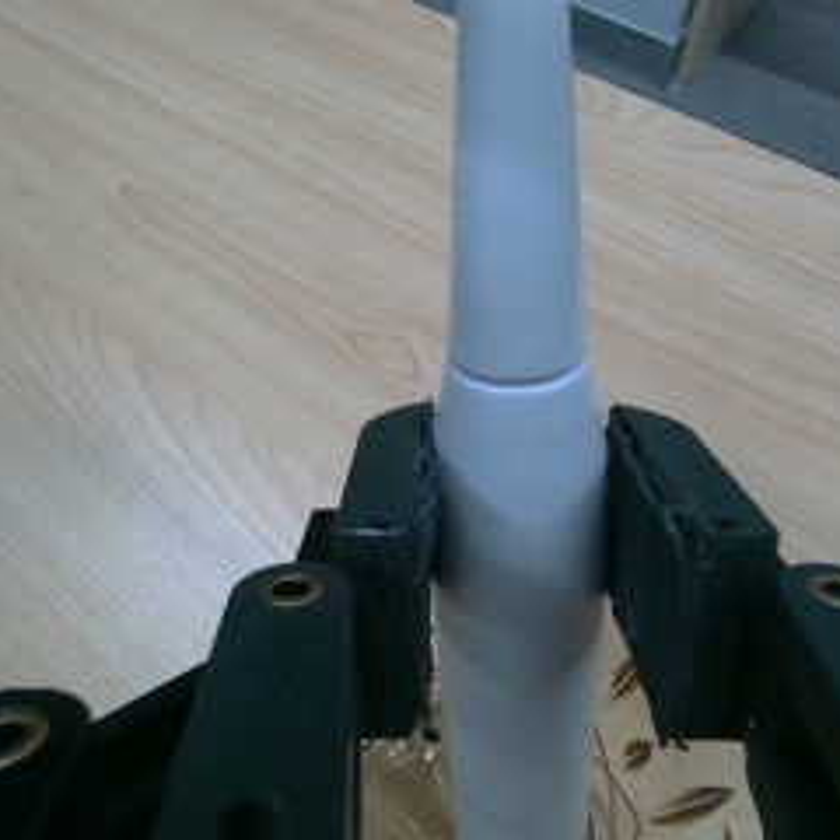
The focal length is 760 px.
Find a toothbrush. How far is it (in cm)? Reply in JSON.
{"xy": [516, 456], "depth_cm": 8.5}
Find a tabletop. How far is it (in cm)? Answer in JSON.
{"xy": [64, 264], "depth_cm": 28.4}
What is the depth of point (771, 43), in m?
1.385
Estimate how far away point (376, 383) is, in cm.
25.8
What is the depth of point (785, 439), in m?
0.249
